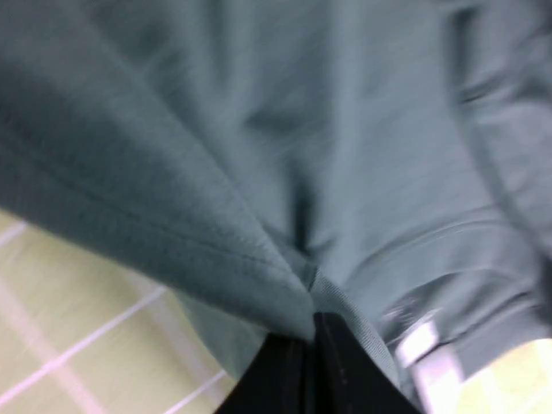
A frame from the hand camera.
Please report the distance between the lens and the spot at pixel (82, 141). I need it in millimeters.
167
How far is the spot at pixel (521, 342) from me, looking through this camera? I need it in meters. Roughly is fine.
0.28
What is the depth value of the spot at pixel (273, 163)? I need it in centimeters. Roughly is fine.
20
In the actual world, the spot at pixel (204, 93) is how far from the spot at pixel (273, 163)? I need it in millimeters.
37
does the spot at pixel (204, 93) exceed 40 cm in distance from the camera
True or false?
False.
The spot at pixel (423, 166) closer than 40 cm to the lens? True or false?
True.
